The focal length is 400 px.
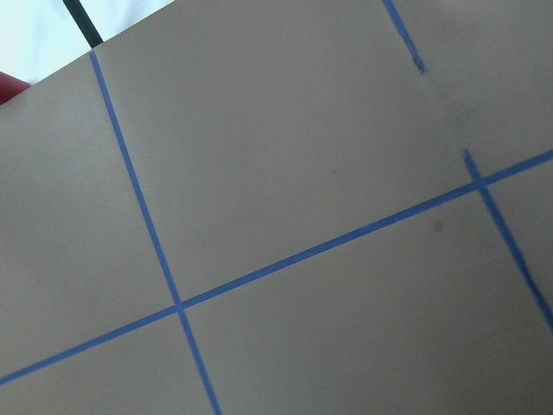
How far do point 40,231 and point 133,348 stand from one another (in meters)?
0.233

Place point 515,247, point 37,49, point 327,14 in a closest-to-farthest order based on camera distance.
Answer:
point 515,247
point 327,14
point 37,49

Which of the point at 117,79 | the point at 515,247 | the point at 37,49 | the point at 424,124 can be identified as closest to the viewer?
the point at 515,247

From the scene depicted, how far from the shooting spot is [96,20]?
2.389ft

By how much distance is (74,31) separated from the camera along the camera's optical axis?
2.427ft

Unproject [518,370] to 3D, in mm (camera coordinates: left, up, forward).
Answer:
(-257, -171, 427)

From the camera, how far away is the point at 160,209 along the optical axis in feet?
1.823

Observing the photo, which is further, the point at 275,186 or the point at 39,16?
the point at 39,16

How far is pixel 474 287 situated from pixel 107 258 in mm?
478

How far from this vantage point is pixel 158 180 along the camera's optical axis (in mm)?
559

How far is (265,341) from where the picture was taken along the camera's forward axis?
1.652 ft

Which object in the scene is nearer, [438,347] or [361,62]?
[438,347]

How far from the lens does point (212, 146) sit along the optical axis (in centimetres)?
54.1

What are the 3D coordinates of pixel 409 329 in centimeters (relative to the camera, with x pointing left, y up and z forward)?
(-15.2, -13.7, 45.9)

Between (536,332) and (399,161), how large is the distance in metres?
0.234

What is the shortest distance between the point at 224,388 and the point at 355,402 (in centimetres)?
16.5

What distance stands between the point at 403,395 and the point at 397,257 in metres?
0.156

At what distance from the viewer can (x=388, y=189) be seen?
0.476 metres

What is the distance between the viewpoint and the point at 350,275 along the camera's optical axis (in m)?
0.481

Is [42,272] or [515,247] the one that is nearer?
[515,247]

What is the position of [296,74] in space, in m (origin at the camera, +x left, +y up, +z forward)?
(-0.026, 0.173, 0.516)

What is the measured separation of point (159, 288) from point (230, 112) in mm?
256

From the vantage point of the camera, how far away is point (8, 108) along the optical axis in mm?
642
